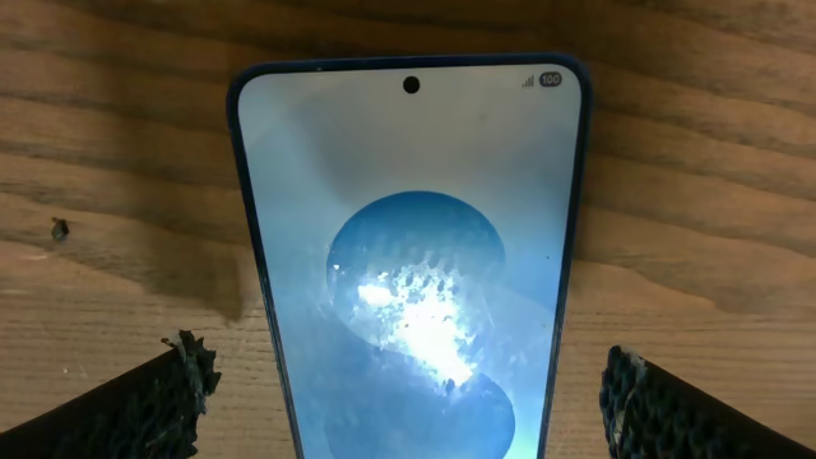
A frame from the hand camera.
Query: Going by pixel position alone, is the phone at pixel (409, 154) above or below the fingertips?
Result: above
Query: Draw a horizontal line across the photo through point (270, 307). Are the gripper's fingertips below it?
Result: yes
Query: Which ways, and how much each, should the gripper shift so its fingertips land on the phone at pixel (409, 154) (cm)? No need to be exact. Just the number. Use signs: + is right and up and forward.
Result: (0, 5, 2)
